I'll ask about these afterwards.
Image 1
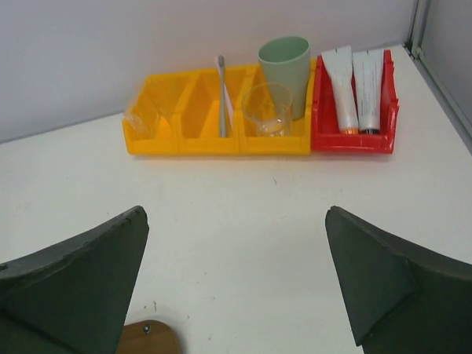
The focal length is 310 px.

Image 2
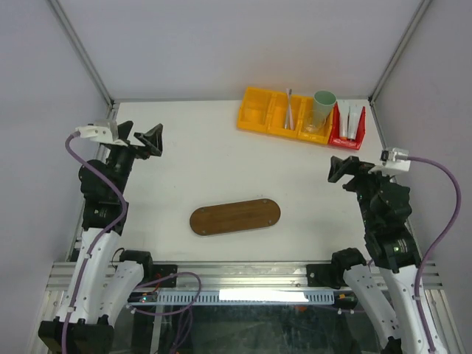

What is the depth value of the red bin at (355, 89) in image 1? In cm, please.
50.7

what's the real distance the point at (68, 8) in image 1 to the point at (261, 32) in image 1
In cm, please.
38.1

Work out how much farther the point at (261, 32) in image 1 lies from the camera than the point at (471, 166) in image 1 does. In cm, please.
20.4

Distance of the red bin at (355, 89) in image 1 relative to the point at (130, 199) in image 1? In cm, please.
44.7

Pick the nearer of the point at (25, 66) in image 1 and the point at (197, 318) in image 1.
point at (197, 318) in image 1

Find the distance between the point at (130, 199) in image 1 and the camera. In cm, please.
57.9

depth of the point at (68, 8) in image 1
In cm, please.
59.0

